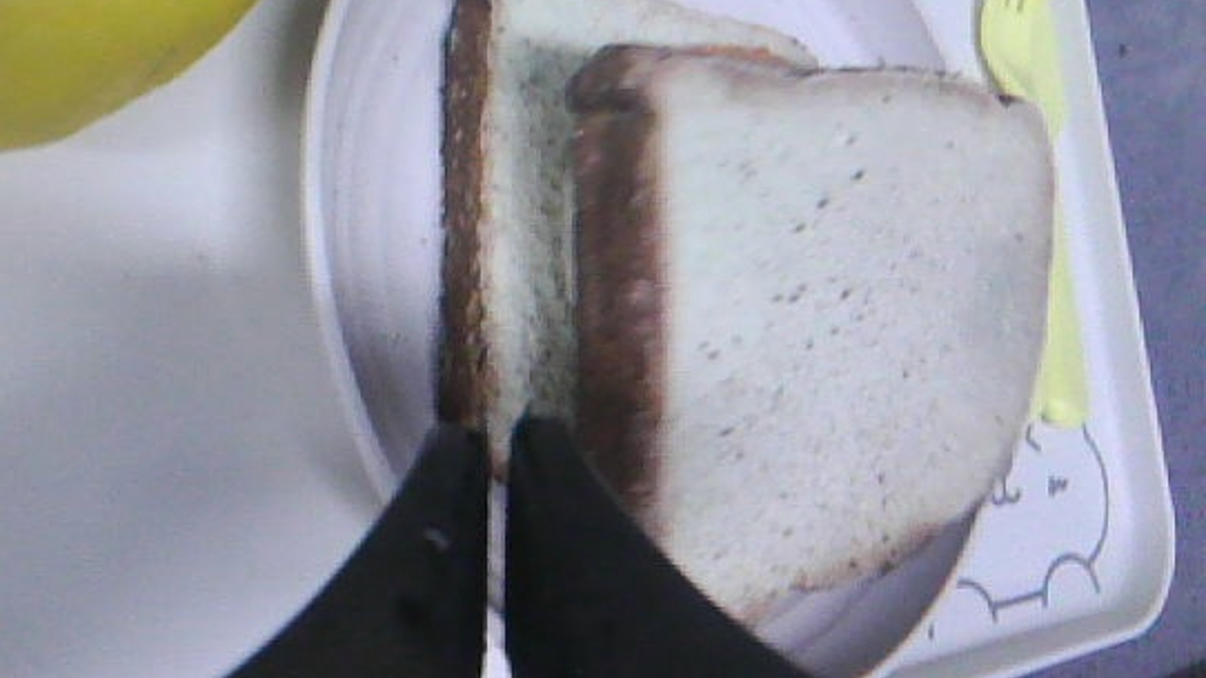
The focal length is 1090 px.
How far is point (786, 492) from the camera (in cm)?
20.3
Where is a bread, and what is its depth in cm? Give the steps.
Location: (817, 245)
Edges: (812, 70), (812, 587)
Size in pixels = 587 - 70 = 517 px
Physical size: about 9.9 cm
Distance from the camera = focal length * physical size / size in pixels = 1090 * 9.9 / 517 = 20.9 cm
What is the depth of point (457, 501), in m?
0.101
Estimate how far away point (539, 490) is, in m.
0.100
